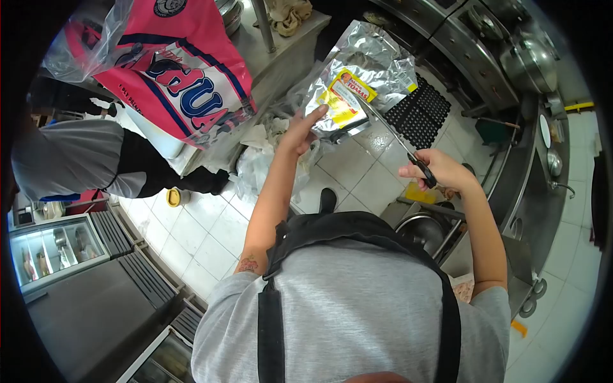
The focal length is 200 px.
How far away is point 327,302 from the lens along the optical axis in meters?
0.180

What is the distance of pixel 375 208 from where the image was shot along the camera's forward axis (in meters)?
1.291

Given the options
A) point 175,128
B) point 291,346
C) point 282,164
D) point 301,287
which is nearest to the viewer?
point 291,346

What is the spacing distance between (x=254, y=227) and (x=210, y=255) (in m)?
1.247

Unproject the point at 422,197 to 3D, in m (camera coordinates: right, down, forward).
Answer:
(0.783, -0.017, 1.187)

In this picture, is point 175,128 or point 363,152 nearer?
point 175,128

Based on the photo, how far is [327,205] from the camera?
130.3cm

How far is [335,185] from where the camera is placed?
51.65 inches

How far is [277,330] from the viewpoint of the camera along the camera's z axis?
0.533 ft

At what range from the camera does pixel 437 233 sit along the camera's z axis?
32.67 inches

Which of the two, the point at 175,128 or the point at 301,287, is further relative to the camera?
the point at 175,128

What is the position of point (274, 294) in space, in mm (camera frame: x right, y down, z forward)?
(-38, 105, 199)

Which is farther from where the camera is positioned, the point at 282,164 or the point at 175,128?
the point at 282,164

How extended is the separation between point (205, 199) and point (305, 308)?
1.405 meters

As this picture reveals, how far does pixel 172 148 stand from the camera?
44.6 centimetres

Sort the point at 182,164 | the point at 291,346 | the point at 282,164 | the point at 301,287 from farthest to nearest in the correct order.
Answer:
the point at 182,164
the point at 282,164
the point at 301,287
the point at 291,346

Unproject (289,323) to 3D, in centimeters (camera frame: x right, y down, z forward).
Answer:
(-1.8, 12.3, 16.8)

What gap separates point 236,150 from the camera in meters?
0.816

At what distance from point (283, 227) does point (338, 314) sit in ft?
0.469

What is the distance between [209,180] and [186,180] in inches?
10.73

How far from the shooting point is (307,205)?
129.9cm

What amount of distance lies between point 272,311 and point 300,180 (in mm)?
577

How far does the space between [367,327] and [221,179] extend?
131.6 cm
